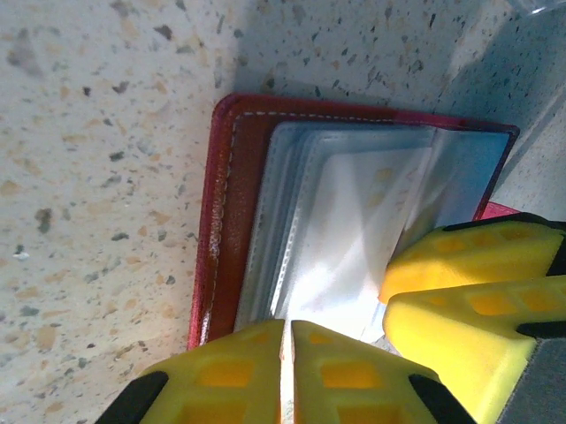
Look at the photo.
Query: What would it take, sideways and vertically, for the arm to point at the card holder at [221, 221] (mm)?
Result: 14 left and 38 up
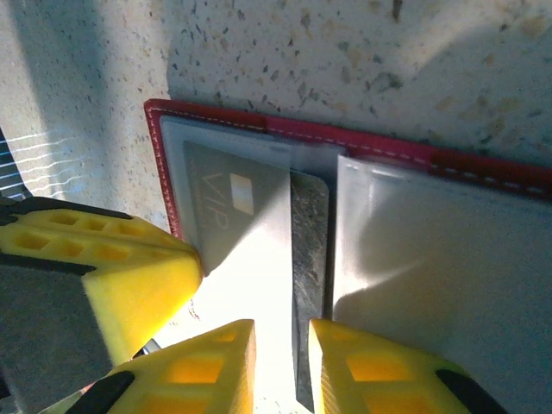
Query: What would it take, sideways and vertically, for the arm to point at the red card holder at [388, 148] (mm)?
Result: 20 right and 54 up
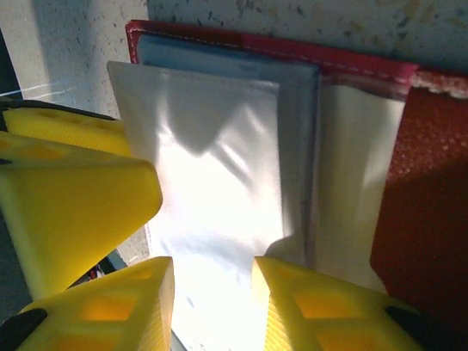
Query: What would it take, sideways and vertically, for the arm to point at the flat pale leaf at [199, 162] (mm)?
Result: 4 left and 27 up
